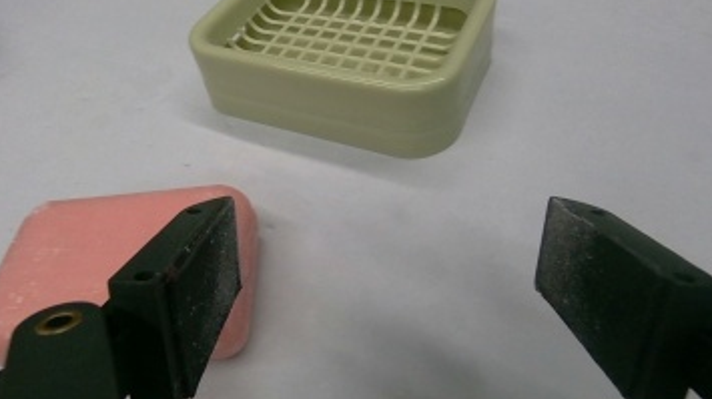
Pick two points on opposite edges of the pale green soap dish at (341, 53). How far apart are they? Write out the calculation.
Physical size ≈ 12.7 cm
Opposite edges: (191, 35), (483, 71)
Size in the image = √((483 - 191)² + (71 - 35)²) = 294 px
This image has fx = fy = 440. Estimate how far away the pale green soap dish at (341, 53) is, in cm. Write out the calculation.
Depth = focal length · physical size / size in the image = 440 · 12.7 / 294 = 19.0 cm
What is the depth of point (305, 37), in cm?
20.6
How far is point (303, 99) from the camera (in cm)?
17.3
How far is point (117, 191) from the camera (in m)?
0.186
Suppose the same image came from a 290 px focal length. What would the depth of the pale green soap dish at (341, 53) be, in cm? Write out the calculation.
Depth = focal length · physical size / size in the image = 290 · 12.7 / 294 = 12.5 cm
